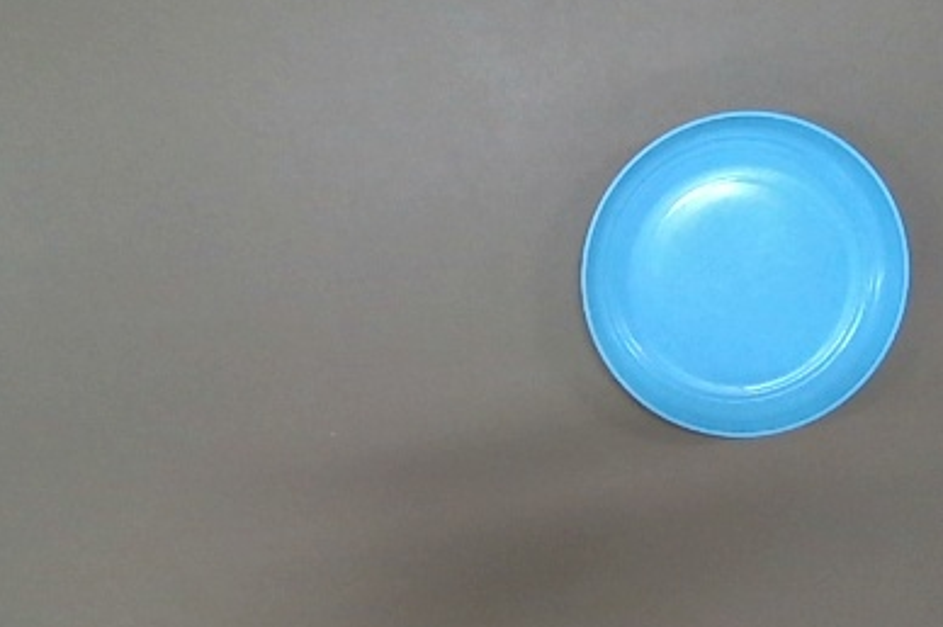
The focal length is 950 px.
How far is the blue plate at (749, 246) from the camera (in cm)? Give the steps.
Real size ≈ 19.7 cm
Opposite edges: (582, 274), (907, 274)
Apparent size = 907 - 582 = 325 px
Depth = focal length × real size / apparent size = 950 × 19.7 / 325 = 57.6 cm
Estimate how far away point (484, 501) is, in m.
0.62
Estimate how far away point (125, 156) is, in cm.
59.5
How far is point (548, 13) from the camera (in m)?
0.57
